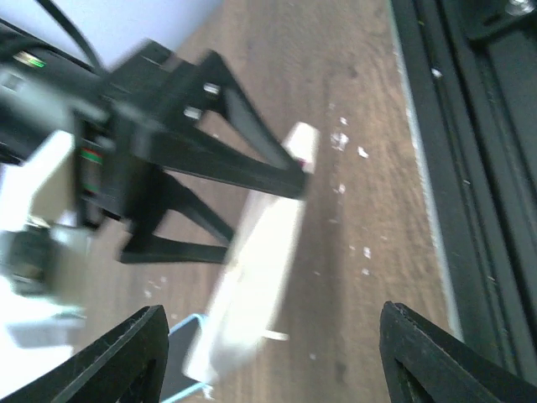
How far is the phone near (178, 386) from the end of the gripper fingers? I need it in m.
0.338 meters
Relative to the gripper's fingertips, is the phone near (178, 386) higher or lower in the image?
lower
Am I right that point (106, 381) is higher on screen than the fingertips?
no
